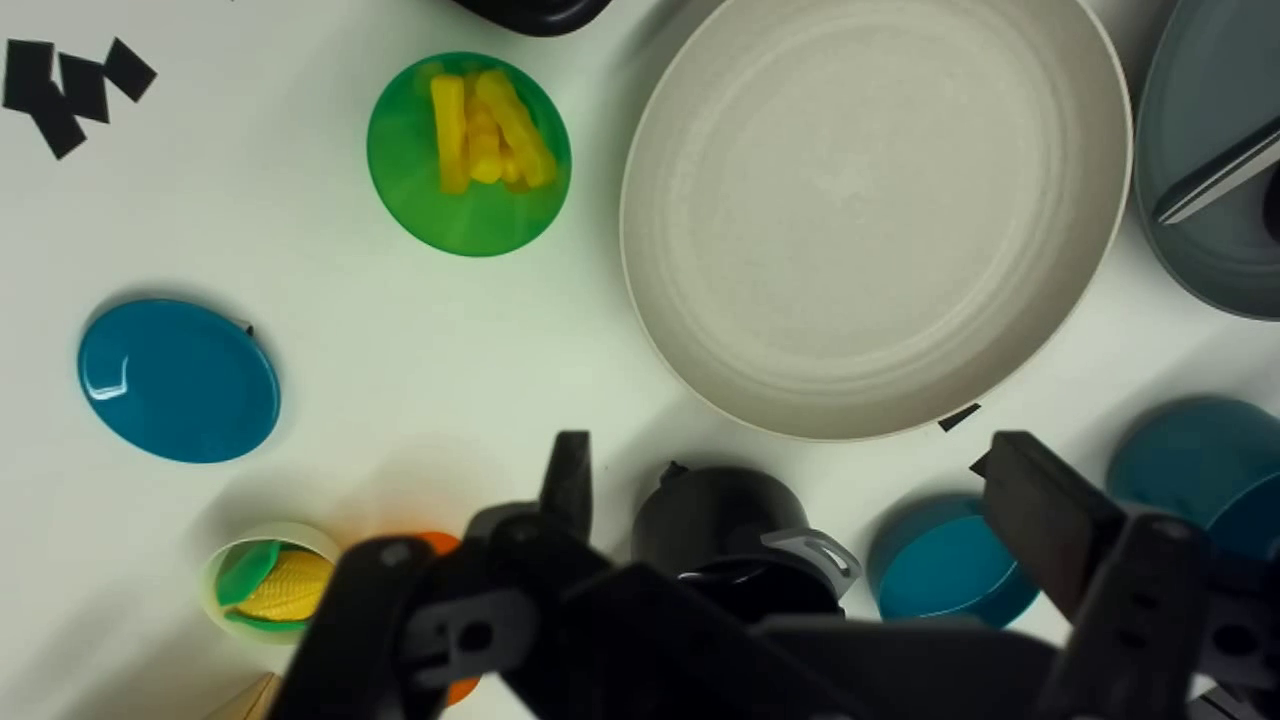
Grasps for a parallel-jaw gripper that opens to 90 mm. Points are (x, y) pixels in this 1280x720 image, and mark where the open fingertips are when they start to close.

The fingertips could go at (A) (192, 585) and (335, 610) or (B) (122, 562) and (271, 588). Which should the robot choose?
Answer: A

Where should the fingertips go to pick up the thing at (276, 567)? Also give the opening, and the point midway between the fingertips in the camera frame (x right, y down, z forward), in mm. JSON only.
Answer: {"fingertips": [[202, 543], [333, 586]], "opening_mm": 77, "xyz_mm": [-221, 121, 434]}

